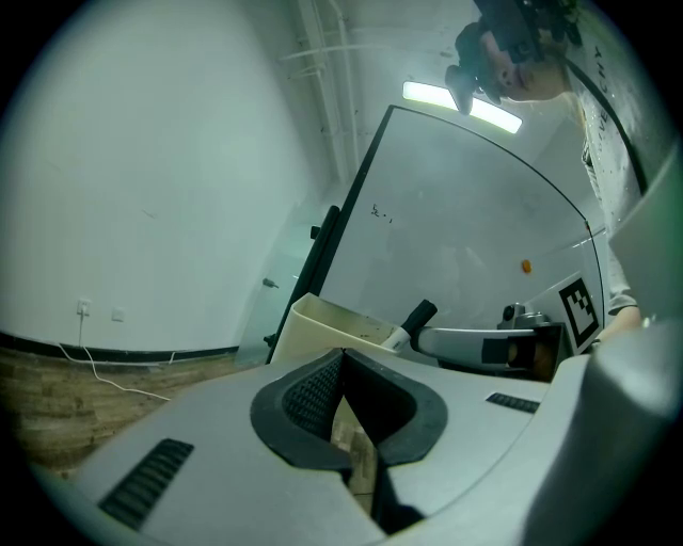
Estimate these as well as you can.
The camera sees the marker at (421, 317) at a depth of 0.14 metres.
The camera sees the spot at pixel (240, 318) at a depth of 1.88 metres.
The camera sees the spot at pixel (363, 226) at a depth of 0.29 metres.
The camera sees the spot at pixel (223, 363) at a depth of 1.60 metres.
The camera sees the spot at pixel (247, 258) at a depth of 1.71 metres.
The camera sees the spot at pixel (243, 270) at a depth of 1.72 metres.
